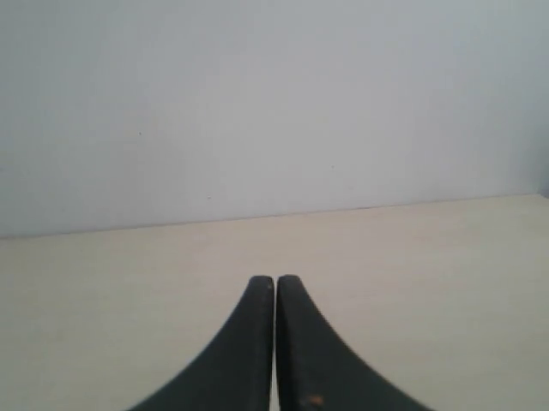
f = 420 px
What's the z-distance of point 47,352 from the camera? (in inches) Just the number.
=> 17.0
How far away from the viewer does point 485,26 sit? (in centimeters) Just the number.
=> 58.8
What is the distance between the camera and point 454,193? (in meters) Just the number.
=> 0.702
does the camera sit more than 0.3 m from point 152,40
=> Yes
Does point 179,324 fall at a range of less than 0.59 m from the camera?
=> Yes
